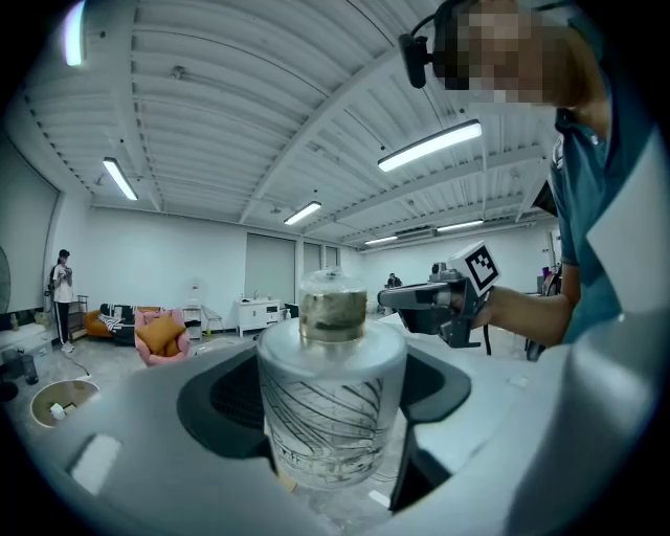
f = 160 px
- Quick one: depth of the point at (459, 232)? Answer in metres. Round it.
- 4.3 meters
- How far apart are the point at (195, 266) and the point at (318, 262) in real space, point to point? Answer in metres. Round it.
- 3.9 meters
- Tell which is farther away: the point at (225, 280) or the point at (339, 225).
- the point at (339, 225)
